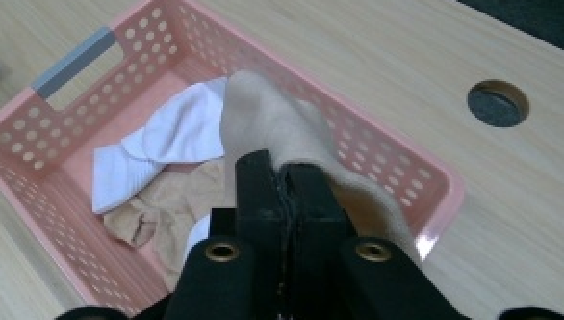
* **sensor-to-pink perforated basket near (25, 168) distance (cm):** 34.0
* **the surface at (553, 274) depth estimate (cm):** 32.0
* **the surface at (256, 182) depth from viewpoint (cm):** 9.3
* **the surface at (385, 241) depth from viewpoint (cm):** 7.7
